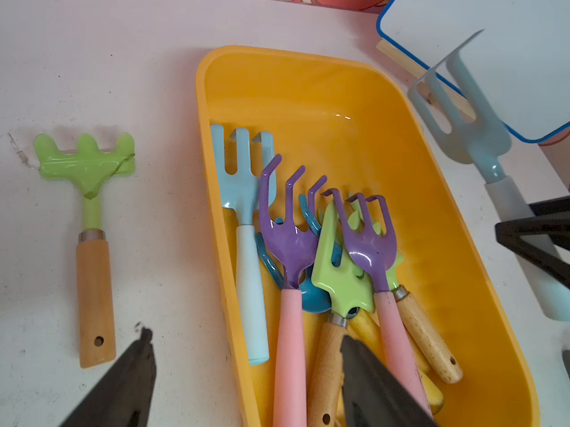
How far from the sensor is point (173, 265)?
0.25 metres

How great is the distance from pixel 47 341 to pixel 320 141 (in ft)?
1.04

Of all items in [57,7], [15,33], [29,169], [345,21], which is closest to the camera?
[29,169]

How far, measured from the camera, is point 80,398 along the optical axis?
197 mm

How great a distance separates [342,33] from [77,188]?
43.9 cm

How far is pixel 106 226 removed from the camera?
0.24m

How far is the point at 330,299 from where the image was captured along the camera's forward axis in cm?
29.4

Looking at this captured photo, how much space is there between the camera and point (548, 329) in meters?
0.44

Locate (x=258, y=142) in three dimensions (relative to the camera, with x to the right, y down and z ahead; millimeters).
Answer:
(-28, -67, 295)

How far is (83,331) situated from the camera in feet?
0.63

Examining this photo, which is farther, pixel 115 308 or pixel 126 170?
pixel 126 170

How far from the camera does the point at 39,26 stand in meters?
0.26

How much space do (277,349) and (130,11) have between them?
1.222 ft

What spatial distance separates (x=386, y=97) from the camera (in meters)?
0.37

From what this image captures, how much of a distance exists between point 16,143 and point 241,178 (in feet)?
0.63

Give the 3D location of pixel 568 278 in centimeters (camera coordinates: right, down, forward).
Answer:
(18.6, 3.9, 23.3)

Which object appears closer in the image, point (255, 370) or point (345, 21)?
point (255, 370)

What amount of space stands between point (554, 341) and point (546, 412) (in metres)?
0.09

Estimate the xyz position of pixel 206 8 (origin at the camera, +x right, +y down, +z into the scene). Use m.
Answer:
(-0.104, -0.254, 0.369)

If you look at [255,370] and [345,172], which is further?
[345,172]

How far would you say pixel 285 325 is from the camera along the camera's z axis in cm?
25.8

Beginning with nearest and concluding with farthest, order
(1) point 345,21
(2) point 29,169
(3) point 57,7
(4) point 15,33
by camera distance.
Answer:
(2) point 29,169
(4) point 15,33
(3) point 57,7
(1) point 345,21

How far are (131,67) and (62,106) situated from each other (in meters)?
0.08
